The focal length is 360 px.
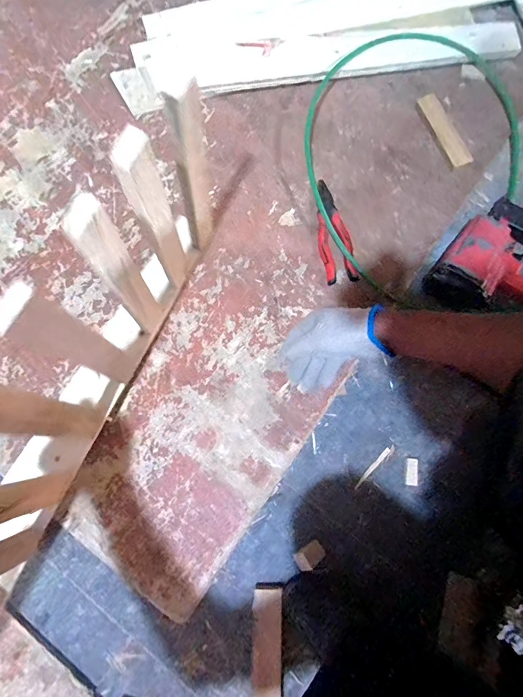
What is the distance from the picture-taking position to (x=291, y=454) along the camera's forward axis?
1.821 ft

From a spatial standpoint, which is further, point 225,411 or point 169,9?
point 169,9

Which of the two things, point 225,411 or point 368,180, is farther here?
point 368,180

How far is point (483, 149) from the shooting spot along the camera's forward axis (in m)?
0.647

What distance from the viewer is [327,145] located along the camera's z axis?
0.666 meters

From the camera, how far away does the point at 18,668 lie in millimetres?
508

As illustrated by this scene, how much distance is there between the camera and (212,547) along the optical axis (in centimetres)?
53.0

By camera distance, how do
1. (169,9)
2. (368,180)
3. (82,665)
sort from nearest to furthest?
(82,665) < (368,180) < (169,9)

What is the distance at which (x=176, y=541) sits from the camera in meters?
0.533

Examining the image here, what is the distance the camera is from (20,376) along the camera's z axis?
0.597m

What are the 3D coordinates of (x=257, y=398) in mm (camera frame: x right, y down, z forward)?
(-5, 80, 572)

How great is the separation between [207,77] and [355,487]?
77.3 cm

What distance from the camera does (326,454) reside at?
0.569m

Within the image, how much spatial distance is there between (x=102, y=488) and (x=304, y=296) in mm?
436

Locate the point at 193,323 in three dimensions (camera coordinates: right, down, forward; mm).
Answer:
(-113, -42, 603)

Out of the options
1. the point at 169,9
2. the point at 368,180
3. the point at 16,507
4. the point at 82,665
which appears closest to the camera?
the point at 16,507

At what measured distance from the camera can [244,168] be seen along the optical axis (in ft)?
2.191

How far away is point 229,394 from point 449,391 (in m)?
0.347

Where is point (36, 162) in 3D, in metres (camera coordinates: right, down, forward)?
(-0.418, -0.346, 0.680)

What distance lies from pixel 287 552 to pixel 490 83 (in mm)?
930

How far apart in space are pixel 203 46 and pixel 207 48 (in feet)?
0.033

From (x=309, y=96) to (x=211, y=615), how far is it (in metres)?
0.899

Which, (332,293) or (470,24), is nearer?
(332,293)
